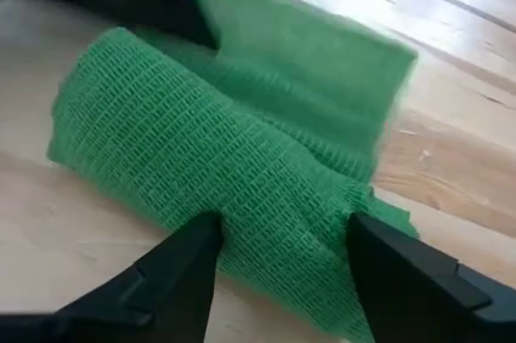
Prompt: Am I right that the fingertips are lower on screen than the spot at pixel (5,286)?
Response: No.

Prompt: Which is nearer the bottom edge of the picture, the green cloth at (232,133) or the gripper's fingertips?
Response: The gripper's fingertips are nearer the bottom of the picture than the green cloth at (232,133).

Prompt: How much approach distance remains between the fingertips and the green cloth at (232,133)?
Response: In the gripper's forward direction, the gap from the tips to the green cloth at (232,133) measures 1.2 cm.

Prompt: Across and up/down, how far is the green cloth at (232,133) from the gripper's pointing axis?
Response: To center the green cloth at (232,133) on the tool axis, the gripper moves 1.6 cm left and 2.4 cm up.

